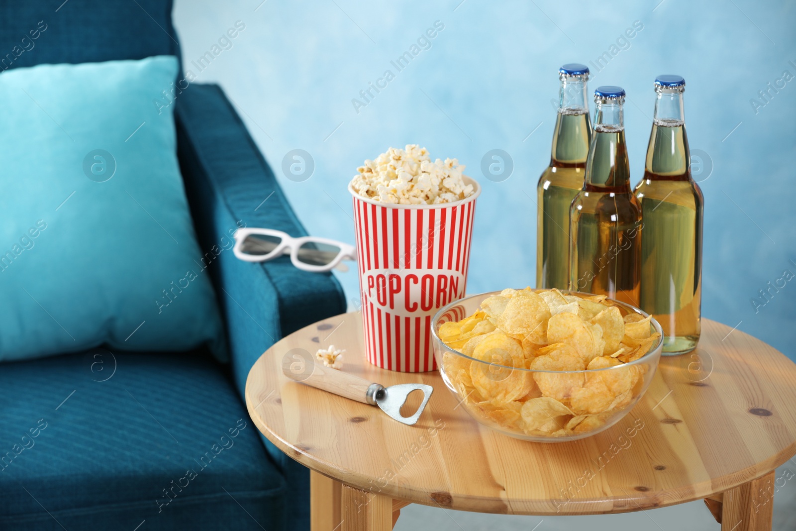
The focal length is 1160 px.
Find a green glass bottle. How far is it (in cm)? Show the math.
Pixel: (670, 224)
Opposite edges: (665, 75), (675, 353)
Size in pixels = sqrt((675 - 665)^2 + (353 - 75)^2) = 278 px
Physical size ≈ 25.3 cm
Depth = focal length * physical size / size in pixels = 1160 * 25.3 / 278 = 105.6 cm
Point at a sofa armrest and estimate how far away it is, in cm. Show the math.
Pixel: (230, 208)
Opposite edges: (192, 83), (280, 337)
Size in pixels = sqrt((280 - 192)^2 + (337 - 83)^2) = 269 px
Physical size ≈ 33.5 cm
Depth = focal length * physical size / size in pixels = 1160 * 33.5 / 269 = 144.5 cm
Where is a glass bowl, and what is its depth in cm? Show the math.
Pixel: (537, 380)
Opposite edges: (440, 371), (640, 398)
Size in pixels = sqrt((640 - 440)^2 + (398 - 371)^2) = 202 px
Physical size ≈ 16.1 cm
Depth = focal length * physical size / size in pixels = 1160 * 16.1 / 202 = 92.5 cm
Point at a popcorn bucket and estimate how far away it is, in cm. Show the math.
Pixel: (409, 274)
Opposite edges: (390, 370), (465, 176)
Size in pixels = sqrt((465 - 390)^2 + (370 - 176)^2) = 208 px
Physical size ≈ 19.0 cm
Depth = focal length * physical size / size in pixels = 1160 * 19.0 / 208 = 106.0 cm
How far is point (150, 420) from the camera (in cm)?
128.1
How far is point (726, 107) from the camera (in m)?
1.84
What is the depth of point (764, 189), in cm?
184.6
